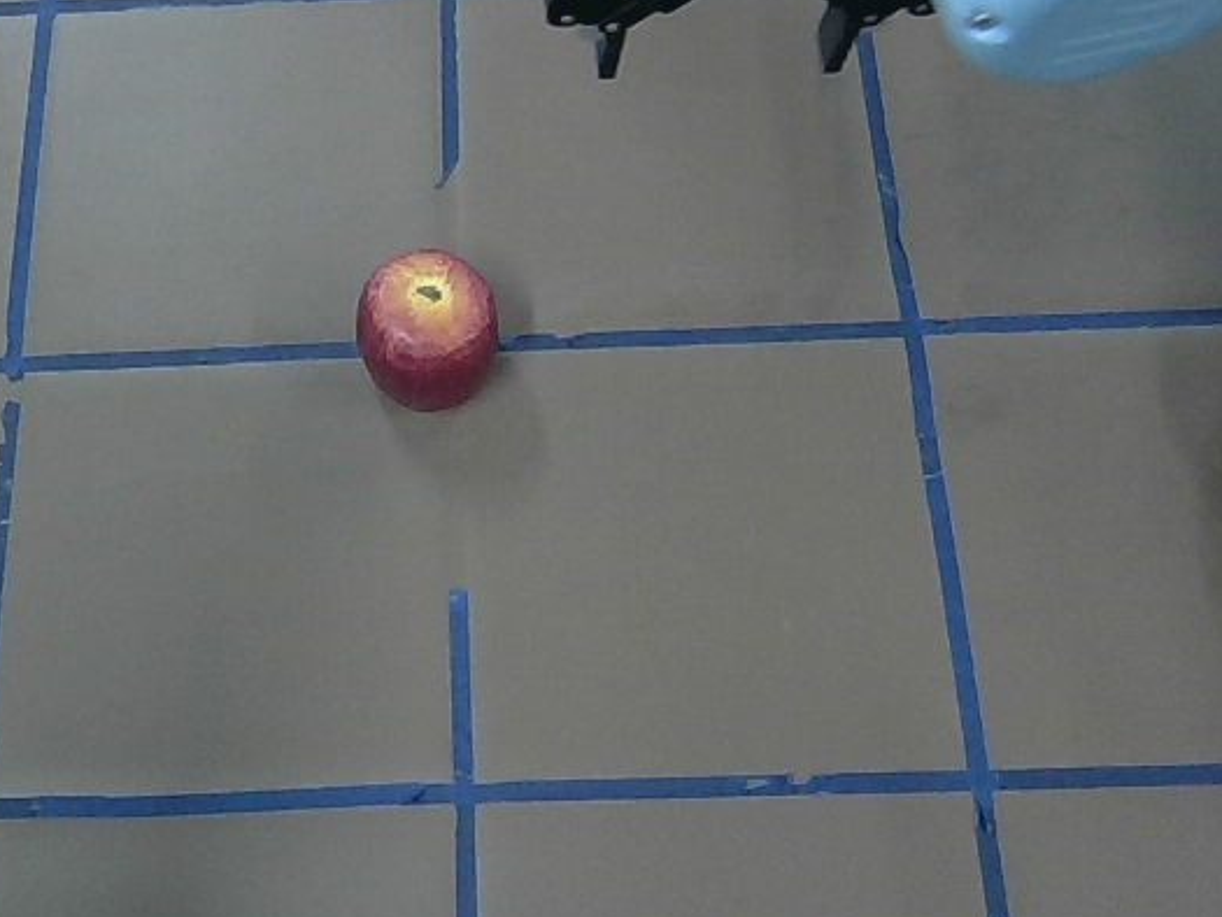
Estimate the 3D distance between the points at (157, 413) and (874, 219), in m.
0.408
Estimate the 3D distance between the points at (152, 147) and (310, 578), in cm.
28.0
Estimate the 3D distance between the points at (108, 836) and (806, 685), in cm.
34.8
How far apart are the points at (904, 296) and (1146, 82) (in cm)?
20.2
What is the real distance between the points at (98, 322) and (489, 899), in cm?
37.4
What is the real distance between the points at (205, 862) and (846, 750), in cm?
31.2
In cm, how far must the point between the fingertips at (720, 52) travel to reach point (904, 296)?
27.3
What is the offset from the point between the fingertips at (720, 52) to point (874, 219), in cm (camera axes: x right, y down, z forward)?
12.9, 4.6, 23.8
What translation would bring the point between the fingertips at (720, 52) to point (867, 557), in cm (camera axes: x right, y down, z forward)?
10.4, 22.5, 16.1
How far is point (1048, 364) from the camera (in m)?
0.861
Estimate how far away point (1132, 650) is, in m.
0.797
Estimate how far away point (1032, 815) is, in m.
0.768
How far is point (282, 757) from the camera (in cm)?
79.7
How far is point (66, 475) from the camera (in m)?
0.866
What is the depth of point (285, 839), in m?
0.778
